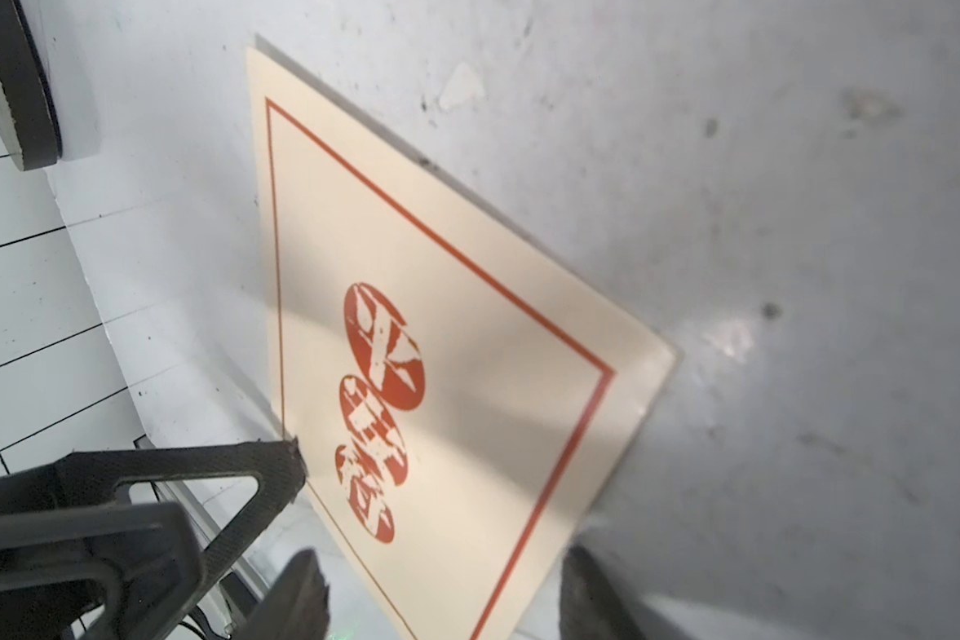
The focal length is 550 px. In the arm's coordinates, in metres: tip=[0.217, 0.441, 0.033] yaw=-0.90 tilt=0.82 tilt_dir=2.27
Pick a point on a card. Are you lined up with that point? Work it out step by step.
Card: at (467, 383)
Spot straight below the gripper: (501, 523)
Offset right in the image ~ -0.009 m
Offset up in the image ~ 0.026 m
Image right, in the arm's axes = (cos(yaw), sin(yaw)) = (cos(-0.90), sin(-0.90)) = (0.622, -0.783)
Image up, in the arm's axes = (-sin(yaw), cos(yaw)) = (0.783, 0.622)
Move = offset right * image right + offset up * image up = -0.009 * (0.622, -0.783) + 0.026 * (0.783, 0.622) = (0.015, 0.023) m
New position = tip + move = (0.217, 0.441) + (0.015, 0.023) = (0.232, 0.464) m
Distance to move = sqrt(0.015**2 + 0.023**2) = 0.027 m
Lined up (within 0.02 m)? 0.027 >= 0.02, so no
